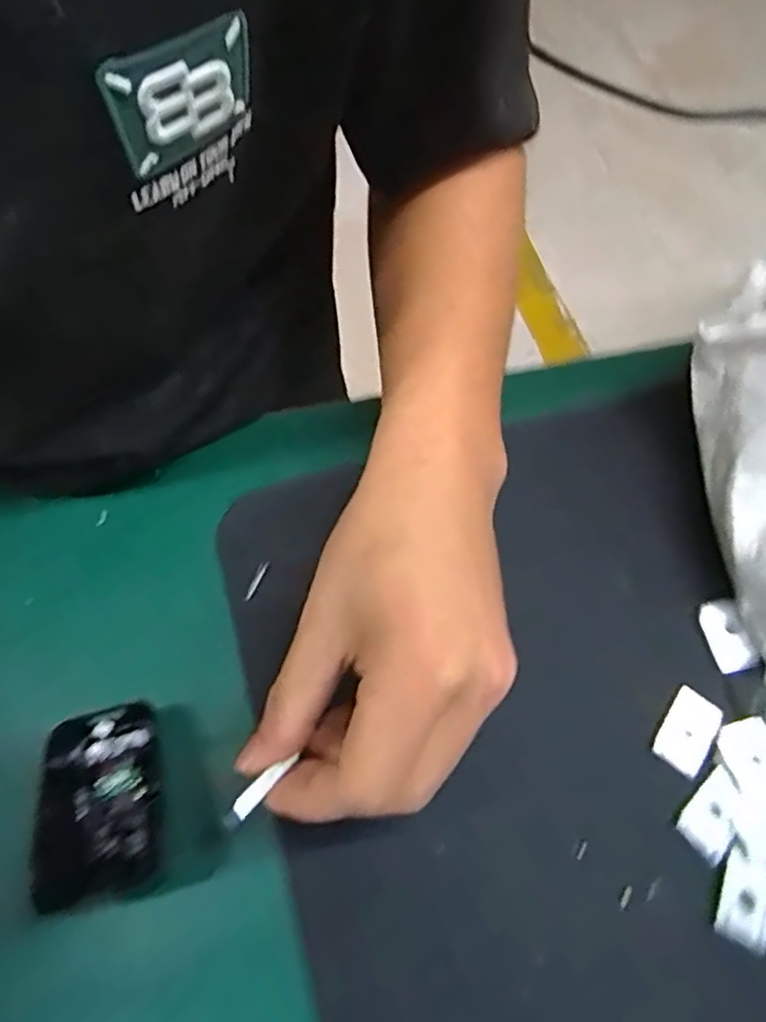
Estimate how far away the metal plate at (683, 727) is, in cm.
26.7
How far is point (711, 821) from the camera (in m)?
0.25
